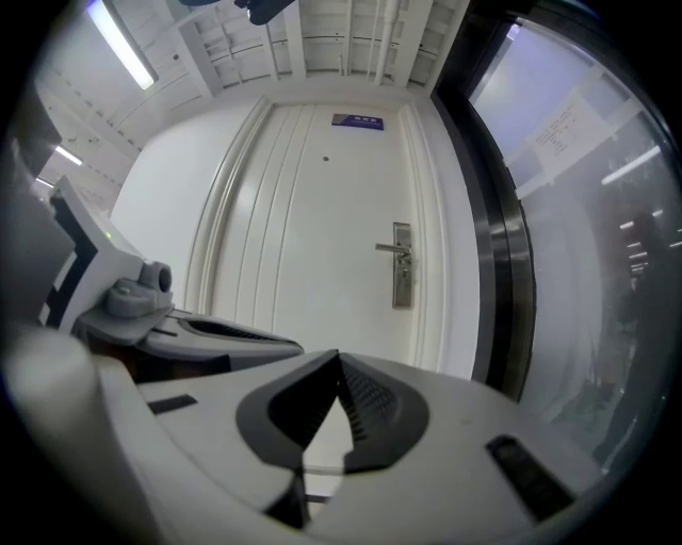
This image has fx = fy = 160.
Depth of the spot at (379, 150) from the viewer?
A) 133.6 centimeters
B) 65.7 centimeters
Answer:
B)
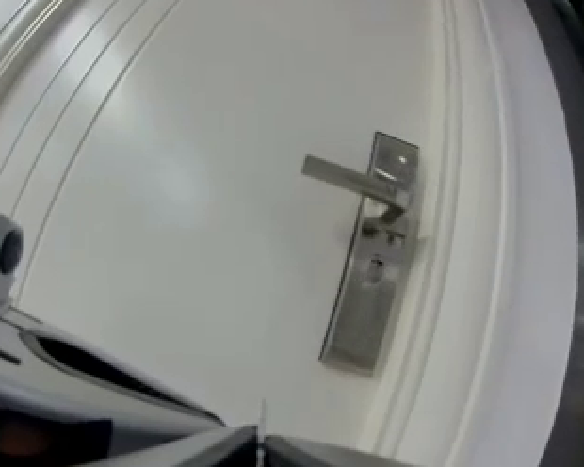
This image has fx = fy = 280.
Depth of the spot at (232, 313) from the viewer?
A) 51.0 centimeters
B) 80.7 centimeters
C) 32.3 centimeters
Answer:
C)
